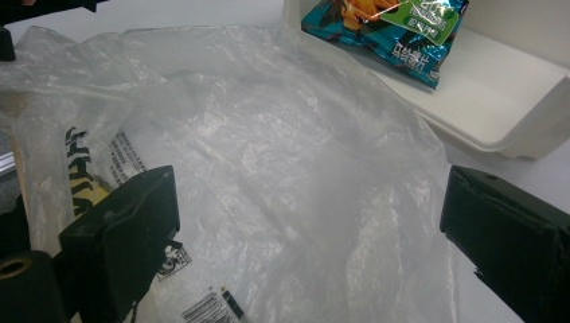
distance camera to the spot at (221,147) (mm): 241
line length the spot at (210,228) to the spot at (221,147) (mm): 71
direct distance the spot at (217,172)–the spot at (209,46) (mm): 115
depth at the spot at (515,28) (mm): 317
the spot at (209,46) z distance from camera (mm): 257
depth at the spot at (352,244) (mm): 182
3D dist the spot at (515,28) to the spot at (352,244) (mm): 318
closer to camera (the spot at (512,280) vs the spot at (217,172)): spot at (512,280)
